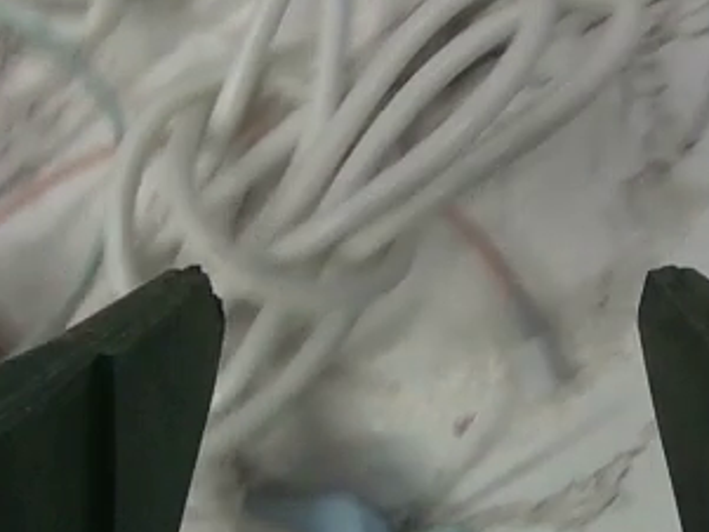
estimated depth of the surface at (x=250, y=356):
0.22m
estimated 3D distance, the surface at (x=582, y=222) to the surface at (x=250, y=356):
0.09m
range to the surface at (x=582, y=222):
0.23m
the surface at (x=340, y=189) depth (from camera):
0.21m
